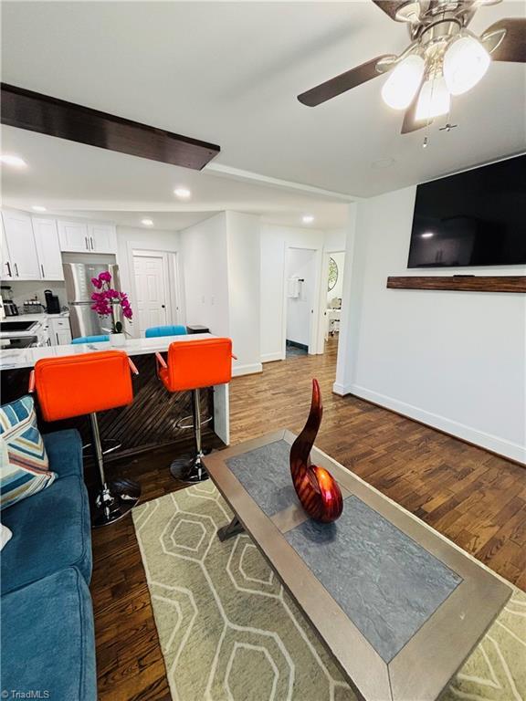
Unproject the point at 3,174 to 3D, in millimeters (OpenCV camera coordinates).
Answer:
(-2446, -1655, 2590)

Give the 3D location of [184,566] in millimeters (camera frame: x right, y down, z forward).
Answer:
(-429, 1188, 1513)

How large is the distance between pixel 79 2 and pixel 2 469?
1.86 meters

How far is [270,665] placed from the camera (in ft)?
3.71

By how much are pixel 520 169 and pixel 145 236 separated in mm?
5497

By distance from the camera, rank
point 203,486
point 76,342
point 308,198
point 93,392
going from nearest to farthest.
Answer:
point 93,392 < point 203,486 < point 76,342 < point 308,198

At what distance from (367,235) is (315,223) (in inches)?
63.2

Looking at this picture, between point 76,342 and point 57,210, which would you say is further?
point 57,210

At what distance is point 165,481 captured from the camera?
214cm

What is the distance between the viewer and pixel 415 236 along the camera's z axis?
2816 mm

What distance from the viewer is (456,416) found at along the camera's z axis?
9.02 feet

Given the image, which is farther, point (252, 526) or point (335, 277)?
point (335, 277)

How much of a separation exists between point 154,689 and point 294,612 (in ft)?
2.04

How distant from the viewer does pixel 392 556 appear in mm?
1066

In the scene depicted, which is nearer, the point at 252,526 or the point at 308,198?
the point at 252,526

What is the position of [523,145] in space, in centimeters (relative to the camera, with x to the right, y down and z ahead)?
(188, -148, 199)

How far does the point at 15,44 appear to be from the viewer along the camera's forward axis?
115cm

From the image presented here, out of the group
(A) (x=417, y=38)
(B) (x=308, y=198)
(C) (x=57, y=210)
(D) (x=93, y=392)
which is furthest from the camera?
(C) (x=57, y=210)

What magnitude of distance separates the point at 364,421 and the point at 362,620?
2373mm

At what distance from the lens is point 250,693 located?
1.05 m

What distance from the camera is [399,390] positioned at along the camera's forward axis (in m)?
3.22

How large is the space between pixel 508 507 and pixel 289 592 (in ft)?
6.48

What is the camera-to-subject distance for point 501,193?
2203 mm
